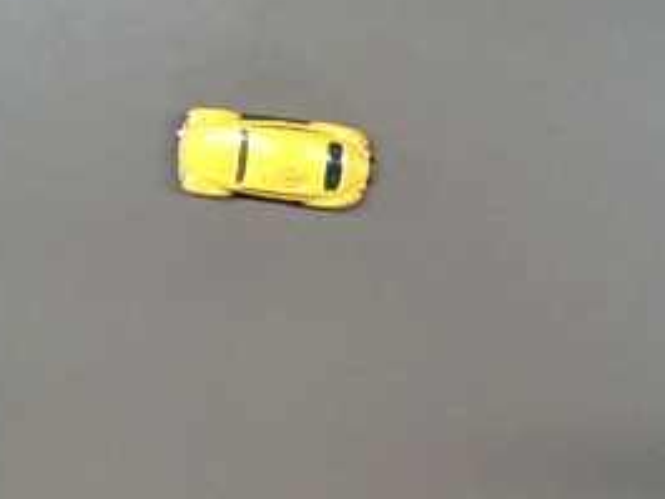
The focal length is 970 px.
In reality, the yellow beetle car at column 312, row 164 is 44 millimeters wide.
Measured along its longest side, the yellow beetle car at column 312, row 164 is about 104 millimeters.
